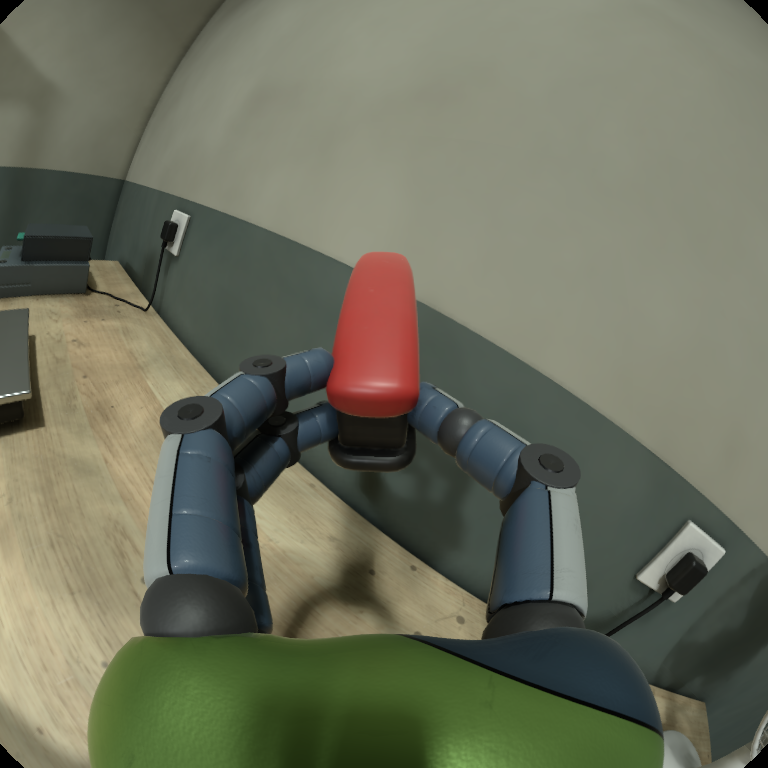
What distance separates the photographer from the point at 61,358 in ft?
0.97

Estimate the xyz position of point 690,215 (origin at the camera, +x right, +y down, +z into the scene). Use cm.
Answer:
(28.0, -15.4, 16.1)

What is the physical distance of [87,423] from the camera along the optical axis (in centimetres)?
25.4

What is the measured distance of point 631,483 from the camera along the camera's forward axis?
0.22 meters

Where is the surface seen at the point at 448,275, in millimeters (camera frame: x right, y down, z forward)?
(61, -102, 283)

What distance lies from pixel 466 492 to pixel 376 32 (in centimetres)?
63.2

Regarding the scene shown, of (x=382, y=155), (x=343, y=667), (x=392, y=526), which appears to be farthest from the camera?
(x=392, y=526)

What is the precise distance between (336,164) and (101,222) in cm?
108.6

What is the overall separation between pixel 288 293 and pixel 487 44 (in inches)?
16.24

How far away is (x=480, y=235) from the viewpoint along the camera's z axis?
10.34 inches

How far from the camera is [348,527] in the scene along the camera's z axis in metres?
0.34

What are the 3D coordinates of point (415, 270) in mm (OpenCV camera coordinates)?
(31, -111, 297)

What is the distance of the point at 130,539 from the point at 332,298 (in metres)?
0.32

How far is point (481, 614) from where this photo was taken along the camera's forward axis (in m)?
0.28

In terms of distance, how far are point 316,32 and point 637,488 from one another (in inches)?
31.41

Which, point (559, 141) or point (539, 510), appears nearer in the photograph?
point (539, 510)

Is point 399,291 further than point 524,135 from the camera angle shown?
No

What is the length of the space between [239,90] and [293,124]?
26.0cm

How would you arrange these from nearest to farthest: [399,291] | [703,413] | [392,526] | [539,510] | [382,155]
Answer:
1. [539,510]
2. [399,291]
3. [703,413]
4. [382,155]
5. [392,526]

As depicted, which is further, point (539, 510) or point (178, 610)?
point (539, 510)

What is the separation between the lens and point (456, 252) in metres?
0.28

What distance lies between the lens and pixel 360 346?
0.12m

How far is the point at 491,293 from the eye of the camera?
26.8cm
